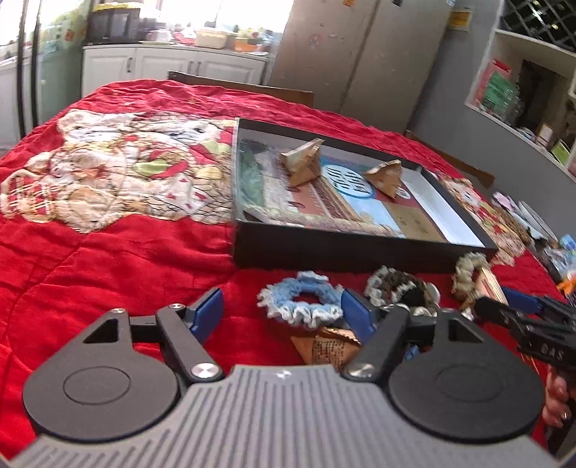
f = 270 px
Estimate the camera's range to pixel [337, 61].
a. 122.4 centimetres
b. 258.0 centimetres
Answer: a.
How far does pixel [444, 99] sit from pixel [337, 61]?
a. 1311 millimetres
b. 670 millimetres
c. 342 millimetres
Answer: b.
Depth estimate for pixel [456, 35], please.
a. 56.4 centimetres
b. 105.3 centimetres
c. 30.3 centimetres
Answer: b.
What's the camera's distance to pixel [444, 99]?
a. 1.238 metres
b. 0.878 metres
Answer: a.
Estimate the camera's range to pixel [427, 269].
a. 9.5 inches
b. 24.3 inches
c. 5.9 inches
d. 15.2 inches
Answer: a.
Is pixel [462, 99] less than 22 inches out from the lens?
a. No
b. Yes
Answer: a.
